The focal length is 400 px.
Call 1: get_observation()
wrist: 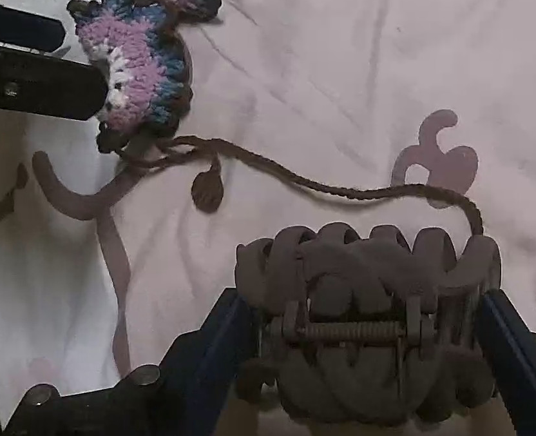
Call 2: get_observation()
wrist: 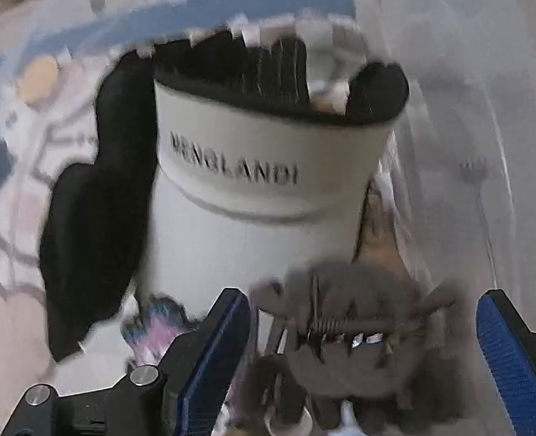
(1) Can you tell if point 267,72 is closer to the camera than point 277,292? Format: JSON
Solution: {"value": false}
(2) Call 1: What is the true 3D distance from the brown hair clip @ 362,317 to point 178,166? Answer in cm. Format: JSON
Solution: {"value_cm": 10.4}
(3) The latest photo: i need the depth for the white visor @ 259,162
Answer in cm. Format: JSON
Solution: {"value_cm": 19.7}
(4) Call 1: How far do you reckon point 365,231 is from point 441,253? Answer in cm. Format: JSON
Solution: {"value_cm": 3.3}
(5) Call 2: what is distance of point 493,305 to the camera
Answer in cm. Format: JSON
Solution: {"value_cm": 9.1}
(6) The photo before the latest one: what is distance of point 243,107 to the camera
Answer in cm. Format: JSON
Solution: {"value_cm": 16.1}
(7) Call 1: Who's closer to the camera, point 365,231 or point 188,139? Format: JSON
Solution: {"value": "point 365,231"}
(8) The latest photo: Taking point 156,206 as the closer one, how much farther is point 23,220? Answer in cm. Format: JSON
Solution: {"value_cm": 12.2}
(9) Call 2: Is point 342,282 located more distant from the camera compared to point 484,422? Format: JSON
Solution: {"value": false}
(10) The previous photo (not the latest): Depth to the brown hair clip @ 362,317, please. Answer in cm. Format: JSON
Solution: {"value_cm": 9.7}
